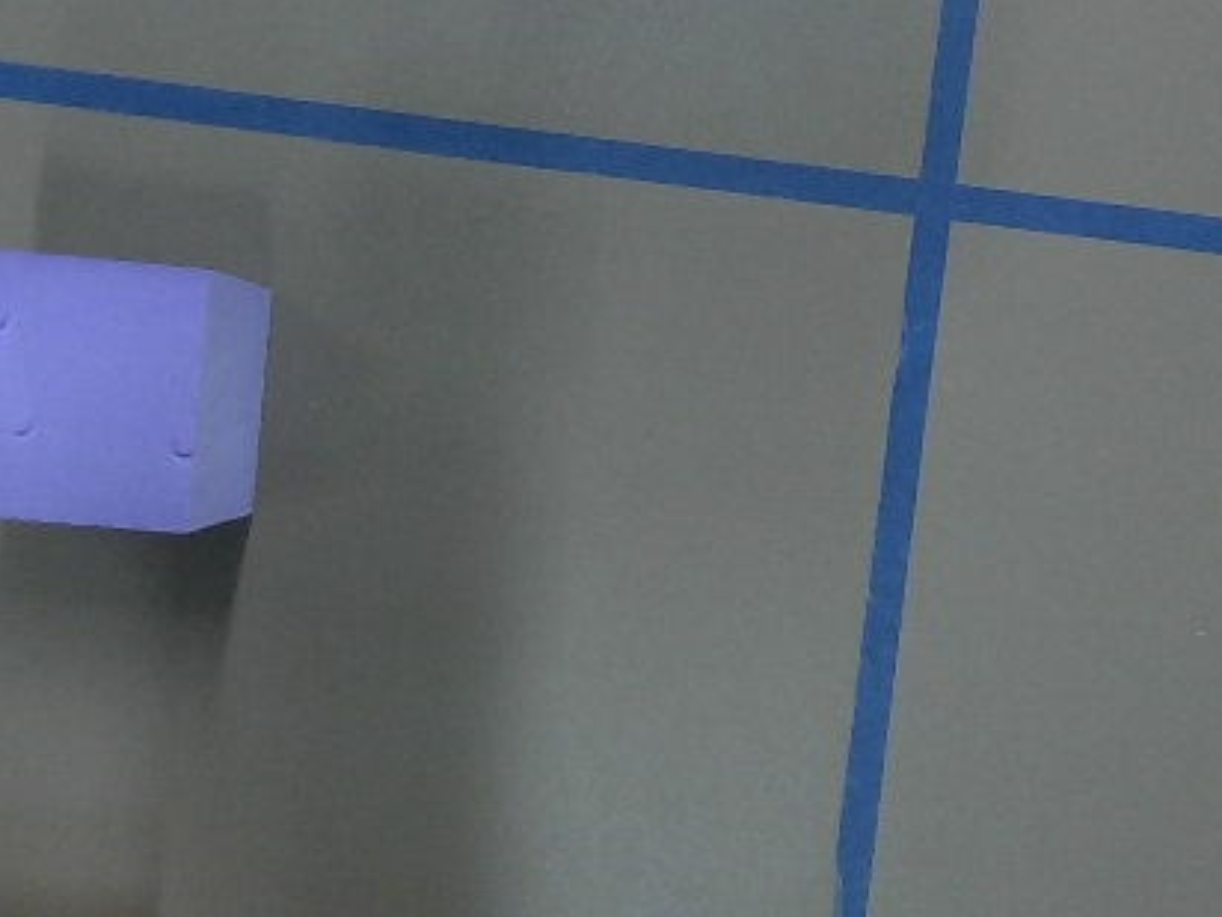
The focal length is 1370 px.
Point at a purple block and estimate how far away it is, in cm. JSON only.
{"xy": [93, 396], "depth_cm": 30.7}
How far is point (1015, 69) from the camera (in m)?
0.38
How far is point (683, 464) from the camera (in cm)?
37.3
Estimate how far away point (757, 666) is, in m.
0.37
